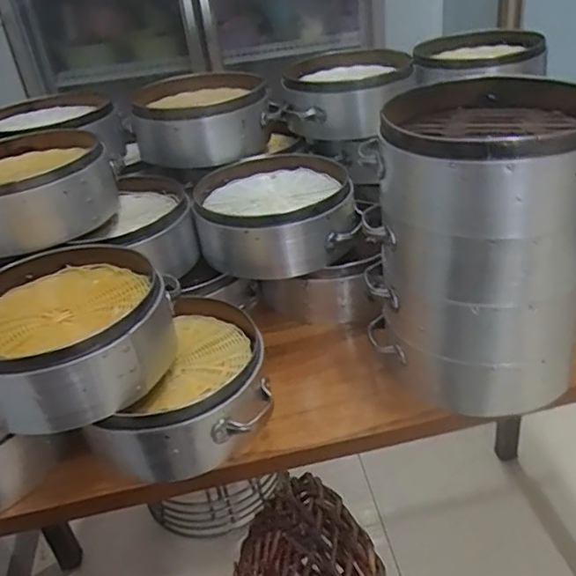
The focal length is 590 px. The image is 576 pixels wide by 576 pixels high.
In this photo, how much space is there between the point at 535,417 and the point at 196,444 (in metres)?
1.03

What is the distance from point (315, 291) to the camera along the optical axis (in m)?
0.68

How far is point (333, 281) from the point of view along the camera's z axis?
2.226 ft

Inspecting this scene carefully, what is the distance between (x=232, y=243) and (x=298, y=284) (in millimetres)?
89

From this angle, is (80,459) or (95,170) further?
(95,170)

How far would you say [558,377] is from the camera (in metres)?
0.56

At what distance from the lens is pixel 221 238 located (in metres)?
0.65

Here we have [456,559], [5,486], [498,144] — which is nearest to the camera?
[498,144]

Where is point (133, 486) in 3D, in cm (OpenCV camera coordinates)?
(-13.8, 17.7, 52.5)

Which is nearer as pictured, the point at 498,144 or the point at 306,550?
the point at 306,550

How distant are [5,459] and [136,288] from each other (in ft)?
0.61

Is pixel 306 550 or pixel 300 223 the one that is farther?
pixel 300 223

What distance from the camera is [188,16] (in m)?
1.90

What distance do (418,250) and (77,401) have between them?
317 millimetres

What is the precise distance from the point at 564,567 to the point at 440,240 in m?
0.95

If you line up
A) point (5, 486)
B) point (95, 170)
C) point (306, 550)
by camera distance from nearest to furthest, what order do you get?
point (306, 550) → point (5, 486) → point (95, 170)

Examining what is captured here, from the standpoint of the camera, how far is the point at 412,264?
0.54 metres

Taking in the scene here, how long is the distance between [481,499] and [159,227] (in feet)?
3.30

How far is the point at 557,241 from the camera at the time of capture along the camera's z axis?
0.47 m

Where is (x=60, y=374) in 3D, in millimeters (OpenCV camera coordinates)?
(-177, 67, 457)

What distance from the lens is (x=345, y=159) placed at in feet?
2.83

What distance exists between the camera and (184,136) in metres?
0.75

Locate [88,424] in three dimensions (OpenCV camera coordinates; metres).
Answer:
(-0.166, 0.114, 0.489)
